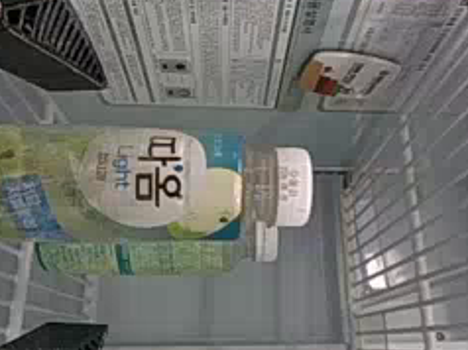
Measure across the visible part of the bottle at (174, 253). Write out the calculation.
True size ~ 17.6 cm
Opposite edges: (41, 266), (278, 244)
Size in the image = sqrt((278 - 41)**2 + (266 - 244)**2) = 238 px
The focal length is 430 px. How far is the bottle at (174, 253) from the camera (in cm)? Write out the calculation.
Depth = focal length * true size / size in the image = 430 * 17.6 / 238 = 31.8 cm
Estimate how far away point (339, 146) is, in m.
0.43
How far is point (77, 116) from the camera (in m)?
0.37
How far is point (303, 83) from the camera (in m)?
0.32
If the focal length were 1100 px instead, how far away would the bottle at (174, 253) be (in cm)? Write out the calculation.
Depth = focal length * true size / size in the image = 1100 * 17.6 / 238 = 81.3 cm
